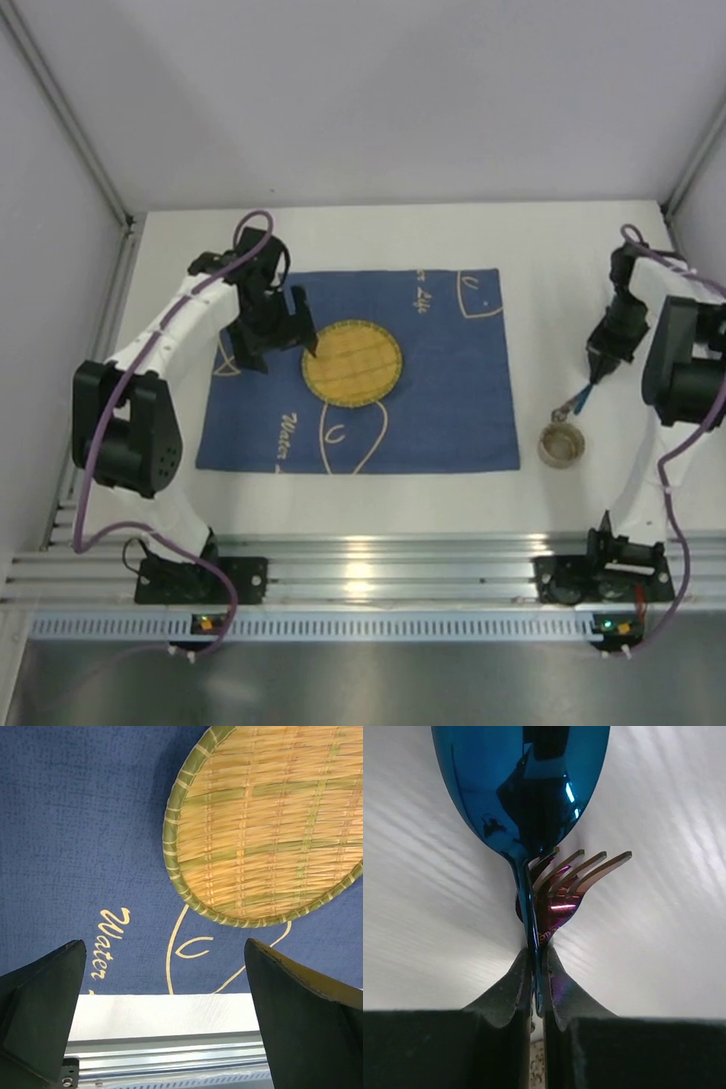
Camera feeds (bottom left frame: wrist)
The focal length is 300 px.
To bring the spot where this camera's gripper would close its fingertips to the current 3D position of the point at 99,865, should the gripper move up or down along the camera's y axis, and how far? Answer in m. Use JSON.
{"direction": "up", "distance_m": 0.051}

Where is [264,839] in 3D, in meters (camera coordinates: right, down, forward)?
(0.063, -0.052, 0.230)

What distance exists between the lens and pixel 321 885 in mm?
260

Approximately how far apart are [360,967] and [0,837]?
1.361 feet

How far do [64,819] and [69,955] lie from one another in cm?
10.7

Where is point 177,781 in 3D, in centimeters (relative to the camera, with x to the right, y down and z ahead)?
(-0.2, -7.4, 17.4)

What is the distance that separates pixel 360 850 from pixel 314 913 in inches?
2.96

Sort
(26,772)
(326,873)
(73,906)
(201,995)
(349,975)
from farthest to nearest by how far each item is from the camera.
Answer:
1. (349,975)
2. (201,995)
3. (326,873)
4. (73,906)
5. (26,772)

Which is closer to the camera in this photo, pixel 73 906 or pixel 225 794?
pixel 225 794

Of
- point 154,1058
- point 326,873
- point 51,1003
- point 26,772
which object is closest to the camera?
point 51,1003

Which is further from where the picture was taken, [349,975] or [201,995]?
[349,975]

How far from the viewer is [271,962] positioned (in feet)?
0.370

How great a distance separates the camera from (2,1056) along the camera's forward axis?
7.2cm

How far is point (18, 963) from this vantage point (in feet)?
0.833

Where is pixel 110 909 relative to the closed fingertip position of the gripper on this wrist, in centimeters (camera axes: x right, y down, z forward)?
(-5.0, -1.8, 9.3)

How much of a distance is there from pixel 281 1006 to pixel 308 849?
0.174 m

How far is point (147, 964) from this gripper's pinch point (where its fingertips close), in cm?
15.0

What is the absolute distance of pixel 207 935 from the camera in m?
0.285

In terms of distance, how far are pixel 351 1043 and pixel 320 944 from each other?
294 mm

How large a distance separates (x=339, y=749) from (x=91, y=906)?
20.7 centimetres

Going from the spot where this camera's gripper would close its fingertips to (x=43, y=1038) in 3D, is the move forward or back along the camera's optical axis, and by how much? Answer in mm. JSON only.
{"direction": "back", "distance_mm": 52}

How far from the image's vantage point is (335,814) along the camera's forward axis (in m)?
0.228

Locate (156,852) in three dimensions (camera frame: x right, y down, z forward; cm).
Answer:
(-1.9, -4.1, 21.9)

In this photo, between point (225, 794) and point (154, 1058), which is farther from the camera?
point (154, 1058)

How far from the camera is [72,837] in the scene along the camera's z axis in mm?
198

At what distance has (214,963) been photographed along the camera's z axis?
1.030 ft

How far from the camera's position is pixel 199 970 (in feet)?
1.029
